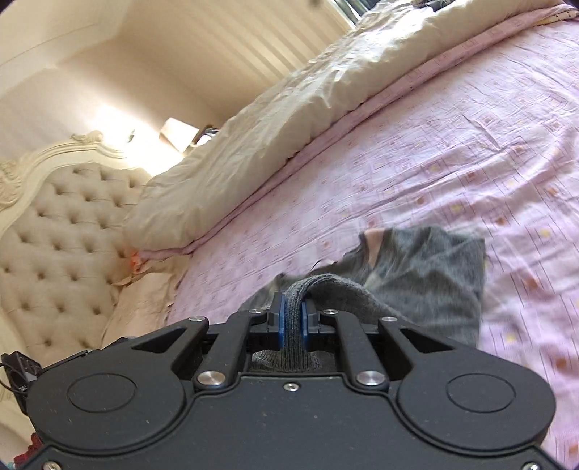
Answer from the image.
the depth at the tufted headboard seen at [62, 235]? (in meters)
0.878

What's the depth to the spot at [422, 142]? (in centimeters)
39.0

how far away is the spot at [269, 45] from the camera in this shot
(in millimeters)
1665

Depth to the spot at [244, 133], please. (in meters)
0.943

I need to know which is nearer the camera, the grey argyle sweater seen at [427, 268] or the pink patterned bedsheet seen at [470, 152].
grey argyle sweater

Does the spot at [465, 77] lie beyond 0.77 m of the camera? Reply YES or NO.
NO.

